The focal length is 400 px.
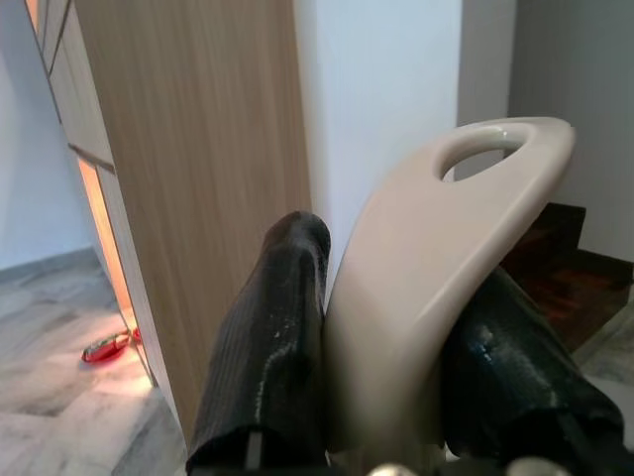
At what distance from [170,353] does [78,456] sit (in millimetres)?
485

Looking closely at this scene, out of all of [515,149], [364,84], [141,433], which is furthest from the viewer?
[141,433]

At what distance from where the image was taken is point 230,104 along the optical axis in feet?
2.799

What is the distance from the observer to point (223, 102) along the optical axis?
84.5 centimetres

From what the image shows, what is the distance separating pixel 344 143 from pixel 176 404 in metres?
0.725

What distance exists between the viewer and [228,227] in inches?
36.10

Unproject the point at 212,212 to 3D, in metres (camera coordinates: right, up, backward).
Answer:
(-0.230, 0.042, -0.888)

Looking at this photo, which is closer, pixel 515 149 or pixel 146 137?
pixel 515 149

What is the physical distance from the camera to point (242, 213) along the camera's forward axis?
3.039 feet

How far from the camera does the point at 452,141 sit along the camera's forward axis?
7.4 cm

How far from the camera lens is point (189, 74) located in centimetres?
80.4

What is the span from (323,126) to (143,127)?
0.373 meters

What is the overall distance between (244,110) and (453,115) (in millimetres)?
452

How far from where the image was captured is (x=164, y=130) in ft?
2.623

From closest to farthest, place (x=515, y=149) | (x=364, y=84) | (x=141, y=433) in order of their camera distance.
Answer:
(x=515, y=149) → (x=364, y=84) → (x=141, y=433)

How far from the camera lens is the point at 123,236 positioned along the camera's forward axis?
90.4cm

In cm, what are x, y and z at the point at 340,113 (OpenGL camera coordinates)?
(5.0, 24.6, -83.3)

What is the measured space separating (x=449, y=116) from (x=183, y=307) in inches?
26.74

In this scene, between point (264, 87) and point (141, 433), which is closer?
point (264, 87)

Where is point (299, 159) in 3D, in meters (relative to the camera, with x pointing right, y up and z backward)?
(-0.041, 0.177, -0.975)

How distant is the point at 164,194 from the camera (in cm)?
82.6

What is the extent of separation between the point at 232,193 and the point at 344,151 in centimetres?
26.7

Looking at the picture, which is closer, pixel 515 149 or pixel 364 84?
pixel 515 149
